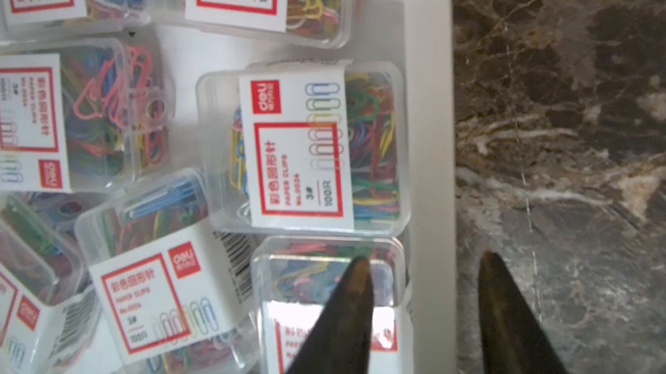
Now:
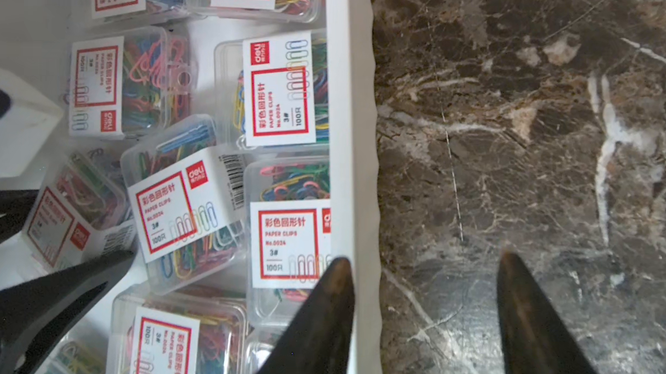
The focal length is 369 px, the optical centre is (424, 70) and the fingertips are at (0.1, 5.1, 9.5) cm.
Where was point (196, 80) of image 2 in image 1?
[173, 107]
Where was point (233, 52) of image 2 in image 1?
[226, 86]
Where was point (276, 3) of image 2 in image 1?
[287, 19]
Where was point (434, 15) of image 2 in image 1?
[517, 35]
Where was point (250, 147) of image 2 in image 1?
[258, 226]
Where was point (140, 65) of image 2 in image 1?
[89, 94]
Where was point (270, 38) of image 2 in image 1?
[281, 74]
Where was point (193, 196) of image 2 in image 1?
[181, 287]
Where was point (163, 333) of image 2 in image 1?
out of view
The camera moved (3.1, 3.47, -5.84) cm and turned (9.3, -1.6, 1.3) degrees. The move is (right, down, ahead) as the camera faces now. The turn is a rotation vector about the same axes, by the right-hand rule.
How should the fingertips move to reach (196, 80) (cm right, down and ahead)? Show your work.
In image 1: (173, 107)
Lens distortion: small
Corrected for the turn = (173, 107) rotated by (-9.3, 1.6, -1.3) degrees = (182, 173)
Shift in y = 173 - 80 = 93 px
Pixels from centre = 173 - 70 = 103 px
Depth = (focal length * move down - pixels from centre * move ahead) / shift = (369 * 3.47 - 103 * (-5.84)) / 93 = (1280.43 - (-601.52)) / 93 = 1881.95 / 93 = 20.2 cm
Right of the camera = (x - centre x) * depth / focal length = (196 - 424) * 20.2 / 369 = -12.5 cm
Down from the camera = (y - centre y) * depth / focal length = (80 - 70) * 20.2 / 369 = 0.5 cm
From the fingertips = (right, down, depth) - fingertips = (-12.5, 0.5, 20.2) - (0.1, 5.1, 9.5) = (-12.6, -4.6, 10.7) cm
If I closed now, would that point be between the fingertips? no
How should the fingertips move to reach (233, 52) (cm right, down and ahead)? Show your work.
In image 1: (226, 86)
Lens distortion: small
Corrected for the turn = (226, 86) rotated by (-9.3, 1.6, -1.3) degrees = (236, 151)
Shift in y = 151 - 52 = 99 px
Pixels from centre = 151 - 70 = 81 px
Depth = (focal length * move down - pixels from centre * move ahead) / shift = (369 * 3.47 - 81 * (-5.84)) / 99 = (1280.43 - (-473.04)) / 99 = 1753.47 / 99 = 17.7 cm
Right of the camera = (x - centre x) * depth / focal length = (233 - 424) * 17.7 / 369 = -9.2 cm
Down from the camera = (y - centre y) * depth / focal length = (52 - 70) * 17.7 / 369 = -0.9 cm
From the fingertips = (right, down, depth) - fingertips = (-9.2, -0.9, 17.7) - (0.1, 5.1, 9.5) = (-9.3, -6.0, 8.2) cm
If I closed now, would that point be between the fingertips? no
